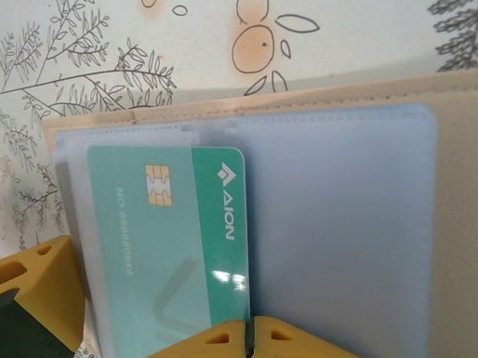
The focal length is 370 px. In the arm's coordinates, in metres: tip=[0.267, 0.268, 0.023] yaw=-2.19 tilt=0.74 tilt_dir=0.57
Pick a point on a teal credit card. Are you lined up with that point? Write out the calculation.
Teal credit card: at (169, 203)
Spot straight below the gripper: (271, 324)
Gap right in the picture ~ -0.030 m
Gap up in the picture ~ 0.032 m
Picture right, in the arm's axes = (cos(yaw), sin(yaw)) = (cos(-2.19), sin(-2.19)) = (-0.580, -0.814)
Picture up, in the arm's axes = (-sin(yaw), cos(yaw)) = (0.814, -0.580)
Move = gap right * picture right + gap up * picture up = -0.030 * (-0.580, -0.814) + 0.032 * (0.814, -0.580) = (0.043, 0.006) m
Target = tip + move = (0.267, 0.268) + (0.043, 0.006) = (0.310, 0.274) m
Distance to move = sqrt(0.043**2 + 0.006**2) = 0.043 m
Lined up (within 0.02 m)? 0.043 >= 0.02, so no
